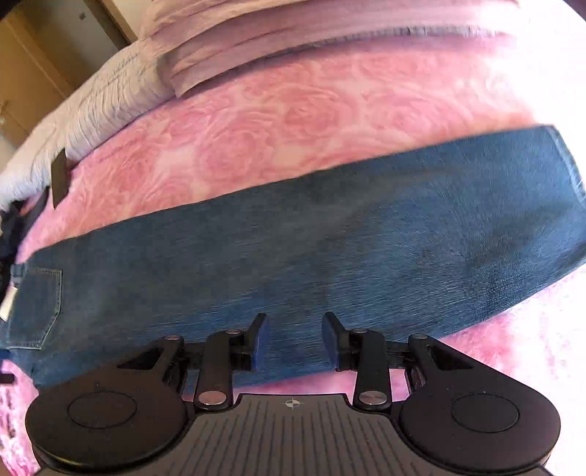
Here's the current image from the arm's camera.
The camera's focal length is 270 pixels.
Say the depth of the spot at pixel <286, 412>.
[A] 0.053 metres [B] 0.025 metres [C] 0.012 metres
A

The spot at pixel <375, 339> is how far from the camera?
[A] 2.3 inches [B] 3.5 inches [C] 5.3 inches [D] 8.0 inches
B

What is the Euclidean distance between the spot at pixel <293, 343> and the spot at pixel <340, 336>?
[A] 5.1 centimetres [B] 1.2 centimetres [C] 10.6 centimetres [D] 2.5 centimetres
C

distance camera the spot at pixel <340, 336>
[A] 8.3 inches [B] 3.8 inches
B

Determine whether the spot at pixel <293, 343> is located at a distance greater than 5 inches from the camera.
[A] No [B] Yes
B

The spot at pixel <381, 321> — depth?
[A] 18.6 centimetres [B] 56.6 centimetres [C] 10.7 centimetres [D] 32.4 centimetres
A

